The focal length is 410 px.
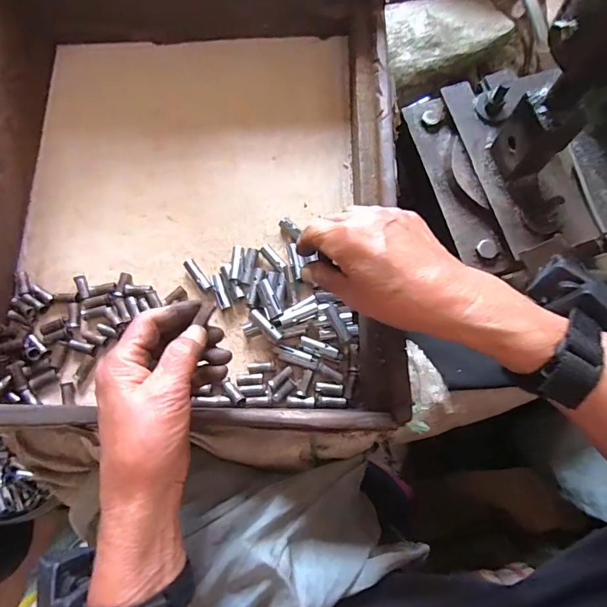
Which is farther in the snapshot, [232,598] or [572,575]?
[572,575]

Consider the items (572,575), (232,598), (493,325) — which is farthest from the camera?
(572,575)

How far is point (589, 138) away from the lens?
41.8 centimetres

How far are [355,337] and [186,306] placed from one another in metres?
0.161

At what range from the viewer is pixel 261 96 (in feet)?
1.528

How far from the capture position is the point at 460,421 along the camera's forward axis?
38.3 centimetres

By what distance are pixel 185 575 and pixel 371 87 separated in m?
0.428

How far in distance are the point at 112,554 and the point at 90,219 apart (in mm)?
330

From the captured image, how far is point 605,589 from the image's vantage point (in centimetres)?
32.5

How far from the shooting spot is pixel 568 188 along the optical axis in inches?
15.48

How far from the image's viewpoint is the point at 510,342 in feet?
0.777

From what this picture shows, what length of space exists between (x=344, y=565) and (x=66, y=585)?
206 mm

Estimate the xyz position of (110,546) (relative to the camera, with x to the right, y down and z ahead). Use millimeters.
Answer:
(-111, 140, 233)

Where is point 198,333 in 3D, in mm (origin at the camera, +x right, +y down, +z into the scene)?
(-74, 21, 285)

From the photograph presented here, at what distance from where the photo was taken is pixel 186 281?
0.409m

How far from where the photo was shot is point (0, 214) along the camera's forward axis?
1.319ft

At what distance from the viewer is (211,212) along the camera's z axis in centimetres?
42.7

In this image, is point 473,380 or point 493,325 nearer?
point 493,325

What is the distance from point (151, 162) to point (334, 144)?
202 millimetres

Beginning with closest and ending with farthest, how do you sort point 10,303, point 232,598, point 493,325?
point 493,325 < point 232,598 < point 10,303

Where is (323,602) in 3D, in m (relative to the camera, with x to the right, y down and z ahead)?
(0.015, 0.228, 0.310)

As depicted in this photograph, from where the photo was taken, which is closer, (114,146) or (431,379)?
(431,379)

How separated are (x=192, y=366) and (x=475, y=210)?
1.006 feet
